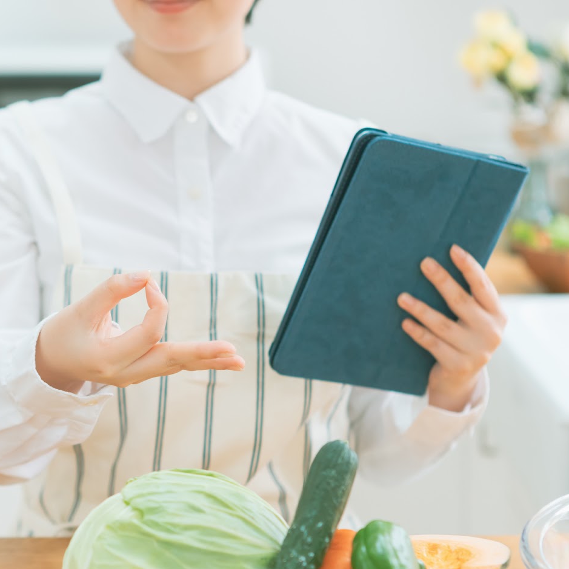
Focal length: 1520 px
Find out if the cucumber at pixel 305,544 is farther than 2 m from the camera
no

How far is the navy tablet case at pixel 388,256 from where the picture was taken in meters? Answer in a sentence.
The navy tablet case at pixel 388,256 lies at roughly 1.31 m from the camera.

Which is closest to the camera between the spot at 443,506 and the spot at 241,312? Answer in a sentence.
When the spot at 443,506 and the spot at 241,312 are compared by distance to the camera, the closer is the spot at 241,312.

